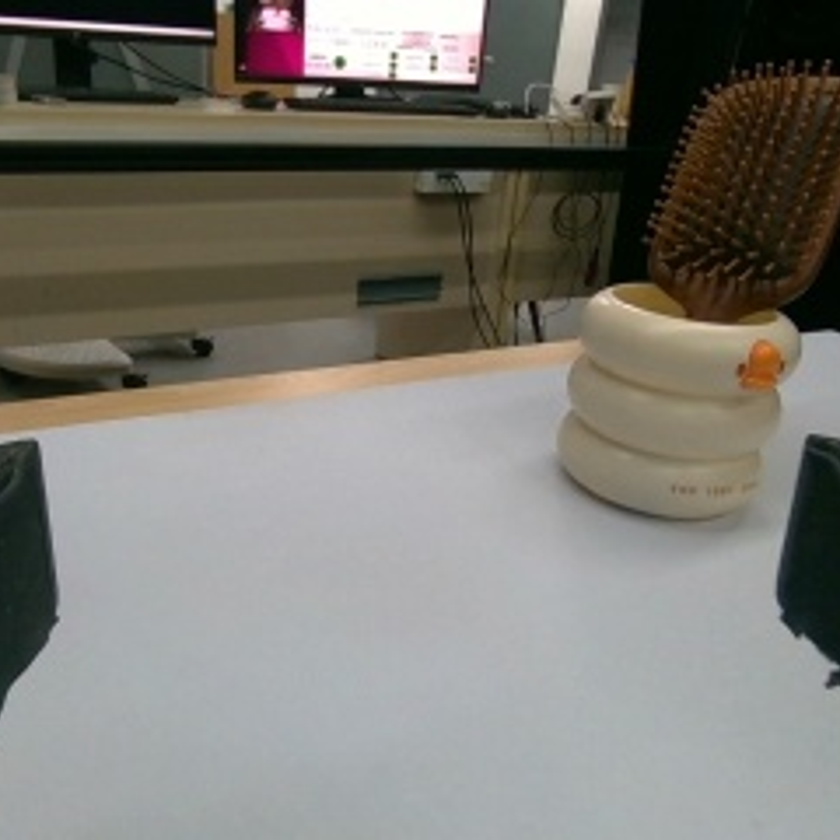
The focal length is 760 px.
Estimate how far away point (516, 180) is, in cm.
166.2
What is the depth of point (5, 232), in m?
1.328
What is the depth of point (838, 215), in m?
0.358
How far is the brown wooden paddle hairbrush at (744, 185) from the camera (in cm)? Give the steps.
Physical size ~ 8.4 cm
Edges: (673, 158), (833, 220)
Size in pixels = sqrt((833 - 673)**2 + (220 - 158)**2) = 172 px
Distance from the camera = focal length * physical size / size in pixels = 760 * 8.4 / 172 = 37.1 cm
